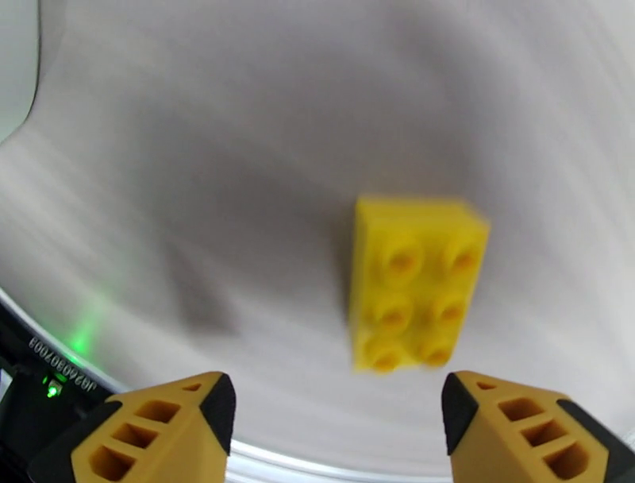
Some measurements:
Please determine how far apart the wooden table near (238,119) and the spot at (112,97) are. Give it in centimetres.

about 4.0 cm

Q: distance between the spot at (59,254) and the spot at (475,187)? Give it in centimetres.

about 14.4 cm

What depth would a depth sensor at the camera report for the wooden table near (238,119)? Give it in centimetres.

about 8.0 cm

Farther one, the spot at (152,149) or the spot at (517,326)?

the spot at (517,326)

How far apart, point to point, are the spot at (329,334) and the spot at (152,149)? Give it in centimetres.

about 8.1 cm

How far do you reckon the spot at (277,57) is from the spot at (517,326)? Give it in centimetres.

about 13.1 cm

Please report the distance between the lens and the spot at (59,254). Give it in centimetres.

about 9.0 cm

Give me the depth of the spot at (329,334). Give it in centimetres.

about 11.0 cm

